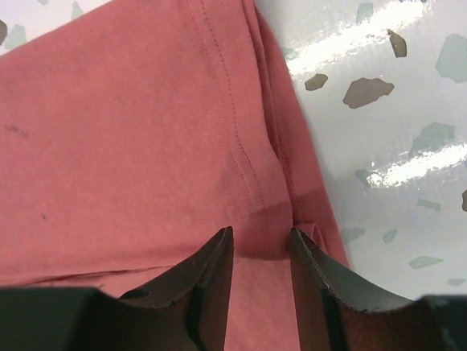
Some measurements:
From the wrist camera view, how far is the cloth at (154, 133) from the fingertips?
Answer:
The gap is 7.7 cm.
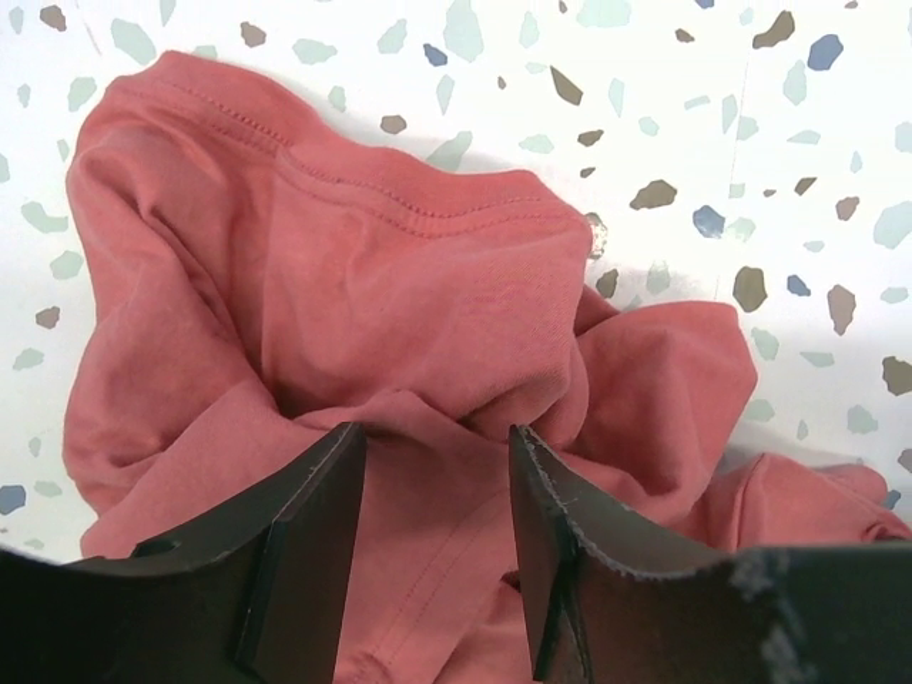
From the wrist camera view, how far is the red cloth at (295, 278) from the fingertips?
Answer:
The gap is 8.1 cm.
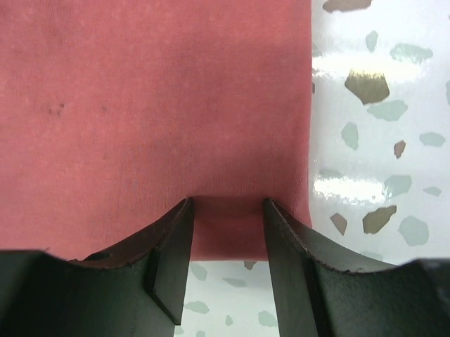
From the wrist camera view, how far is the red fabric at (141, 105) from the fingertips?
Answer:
The gap is 6.8 cm.
